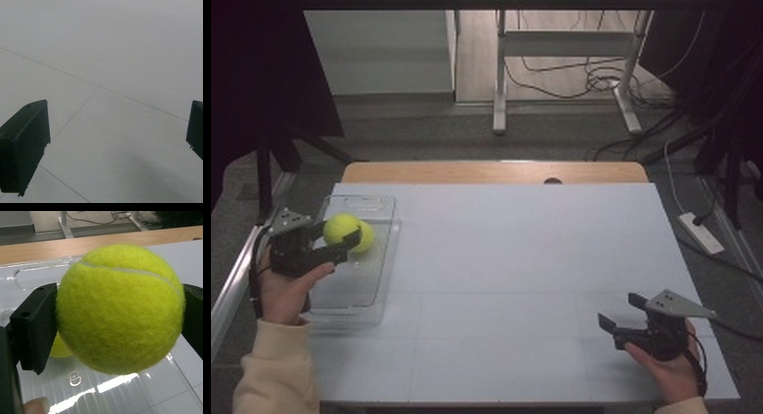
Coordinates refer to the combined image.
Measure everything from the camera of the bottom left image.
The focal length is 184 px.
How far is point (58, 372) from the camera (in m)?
0.214
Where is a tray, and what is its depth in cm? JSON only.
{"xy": [3, 283], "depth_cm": 23.3}
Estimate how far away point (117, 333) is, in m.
0.082
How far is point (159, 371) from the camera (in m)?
0.232
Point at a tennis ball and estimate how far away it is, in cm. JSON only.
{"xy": [120, 308], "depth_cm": 8.1}
